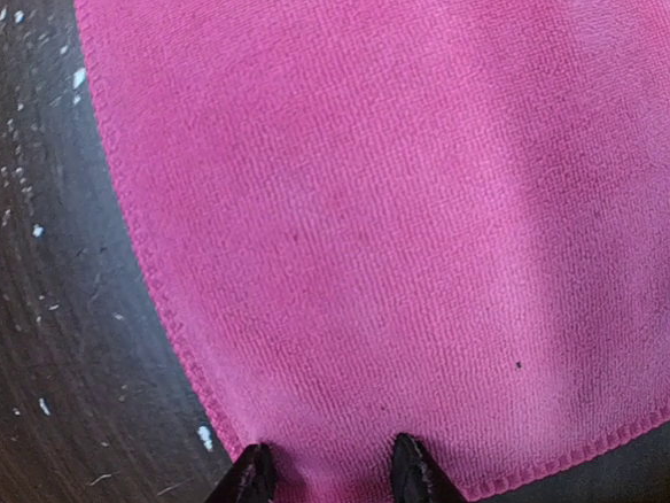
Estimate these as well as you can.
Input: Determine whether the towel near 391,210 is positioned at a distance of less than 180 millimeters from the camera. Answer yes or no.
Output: yes
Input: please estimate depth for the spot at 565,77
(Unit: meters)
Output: ~0.073 meters
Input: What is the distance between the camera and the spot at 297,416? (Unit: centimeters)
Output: ~9.1 centimeters
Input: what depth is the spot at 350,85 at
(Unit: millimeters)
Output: ~77 millimeters
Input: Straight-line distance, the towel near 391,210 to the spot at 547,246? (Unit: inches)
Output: ~1.5 inches
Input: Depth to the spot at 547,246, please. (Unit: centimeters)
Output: ~8.0 centimeters
